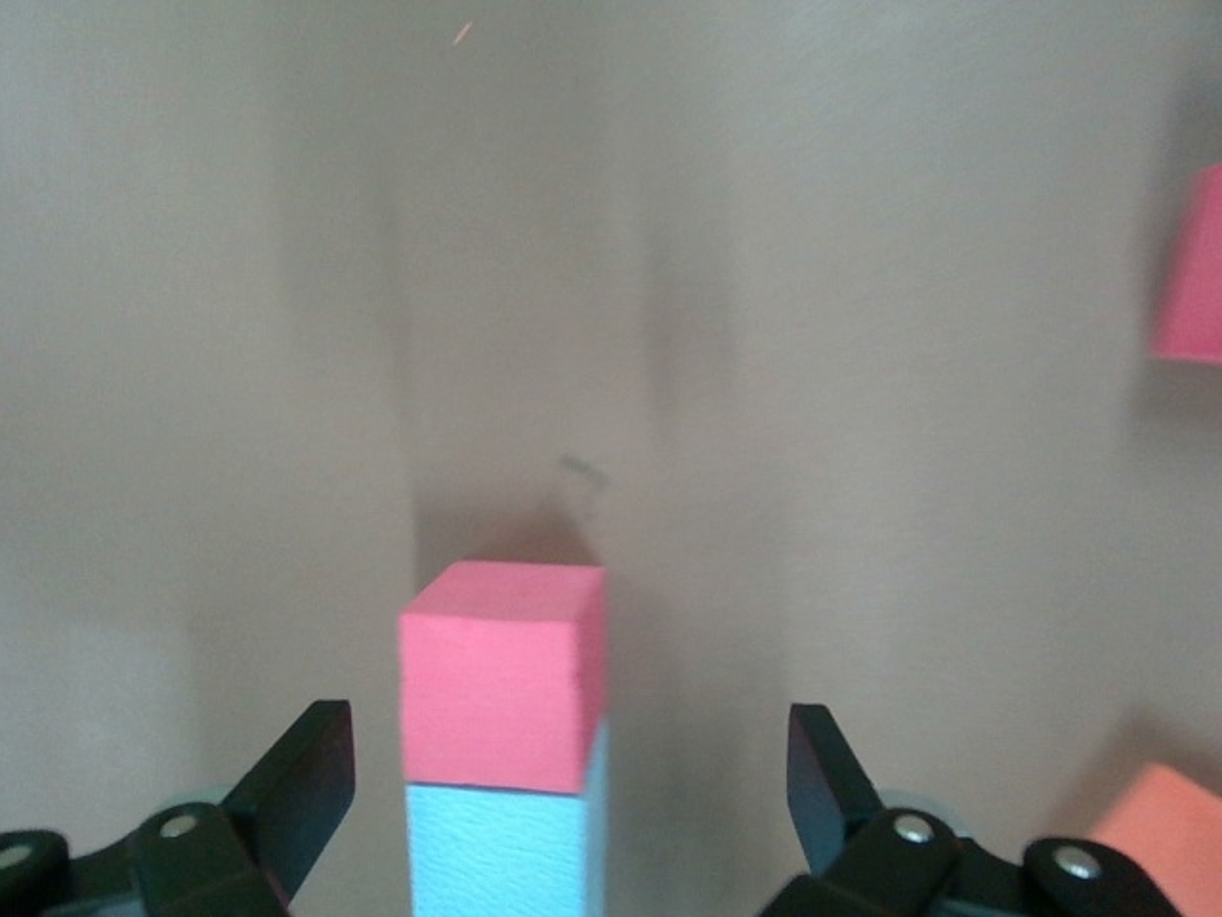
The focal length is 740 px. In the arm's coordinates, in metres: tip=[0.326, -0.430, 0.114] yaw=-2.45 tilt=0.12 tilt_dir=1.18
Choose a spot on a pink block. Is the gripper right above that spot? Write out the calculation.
Pink block: at (503, 644)
Spot straight below the gripper: (625, 581)
Error right in the image ≈ -0.032 m
Error up in the image ≈ -0.001 m
Image right, in the arm's axes = (cos(yaw), sin(yaw)) = (cos(-2.45), sin(-2.45)) = (-0.770, -0.638)
Image up, in the arm's axes = (-sin(yaw), cos(yaw)) = (0.638, -0.770)
Move = error right * image right + error up * image up = -0.032 * (-0.770, -0.638) + (-0.001) * (0.638, -0.770) = (0.024, 0.021) m
Target = tip + move = (0.326, -0.430) + (0.024, 0.021) = (0.350, -0.409) m
Distance to move = sqrt(0.024^2 + 0.021^2) = 0.032 m
Lined up (within 0.02 m)? 0.032 >= 0.02, so no
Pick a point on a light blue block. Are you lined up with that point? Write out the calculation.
Light blue block: at (489, 851)
Spot straight below the gripper: (625, 581)
Error right in the image ≈ -0.039 m
Error up in the image ≈ -0.070 m
Image right, in the arm's axes = (cos(yaw), sin(yaw)) = (cos(-2.45), sin(-2.45)) = (-0.770, -0.638)
Image up, in the arm's axes = (-sin(yaw), cos(yaw)) = (0.638, -0.770)
Move = error right * image right + error up * image up = -0.039 * (-0.770, -0.638) + (-0.070) * (0.638, -0.770) = (-0.015, 0.079) m
Target = tip + move = (0.326, -0.430) + (-0.015, 0.079) = (0.311, -0.351) m
Distance to move = sqrt((-0.015)^2 + 0.079^2) = 0.080 m
Lined up (within 0.02 m)? 0.080 >= 0.02, so no
